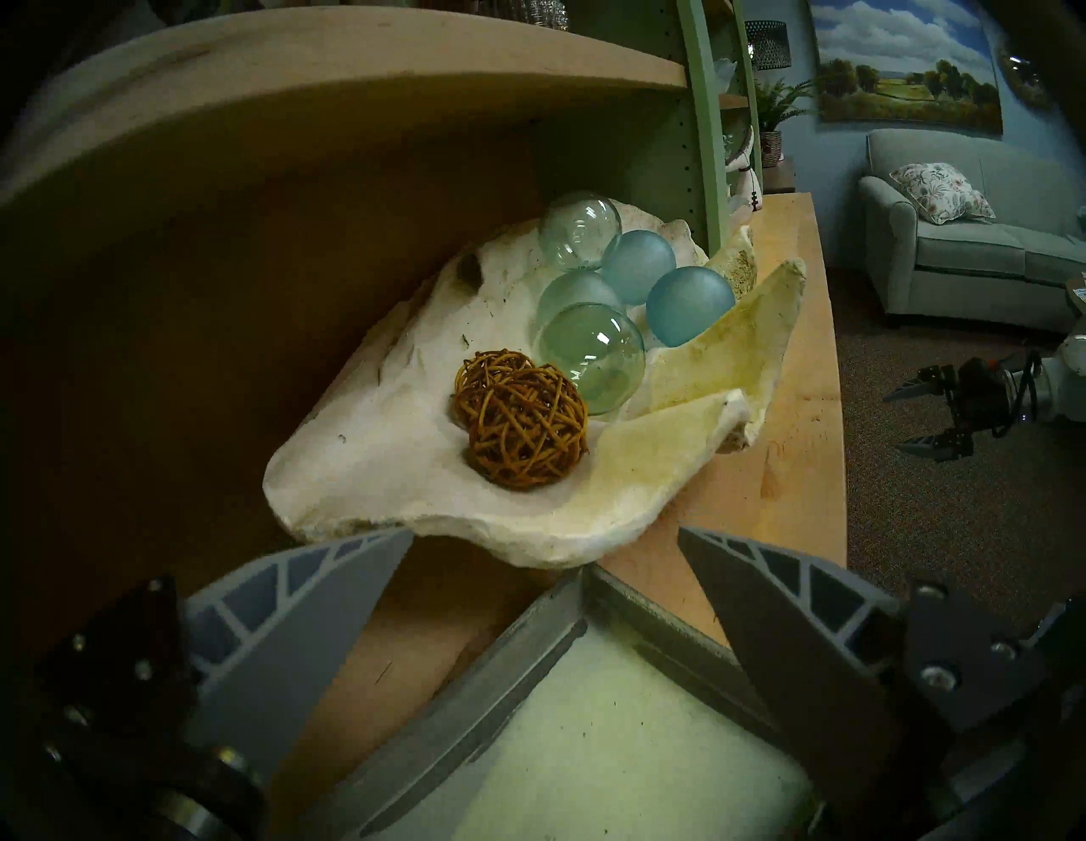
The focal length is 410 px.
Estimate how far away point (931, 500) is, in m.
1.057
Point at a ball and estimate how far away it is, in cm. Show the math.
Pixel: (692, 296)
Endpoints: (650, 328), (721, 276)
Span in pixels = sqrt((721 - 650)^2 + (328 - 276)^2) = 88 px
Physical span: about 8.4 cm
Depth = focal length * physical span / span in pixels = 410 * 8.4 / 88 = 39.1 cm
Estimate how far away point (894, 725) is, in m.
0.043
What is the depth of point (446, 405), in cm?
35.5
